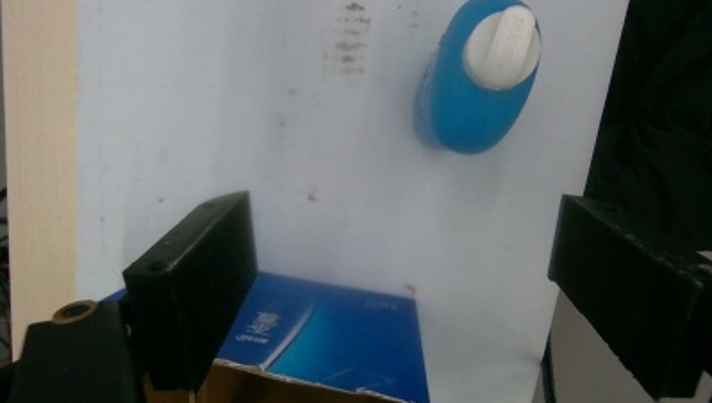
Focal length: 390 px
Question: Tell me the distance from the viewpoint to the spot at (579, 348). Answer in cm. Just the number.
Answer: 107.3

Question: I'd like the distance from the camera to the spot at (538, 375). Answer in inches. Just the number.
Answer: 15.6

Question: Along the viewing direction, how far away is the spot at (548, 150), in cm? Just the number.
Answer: 35.8

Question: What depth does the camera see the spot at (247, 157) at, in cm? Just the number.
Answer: 38.3

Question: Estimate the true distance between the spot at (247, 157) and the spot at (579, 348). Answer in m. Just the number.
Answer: 1.110

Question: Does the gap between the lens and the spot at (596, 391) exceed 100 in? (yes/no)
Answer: No

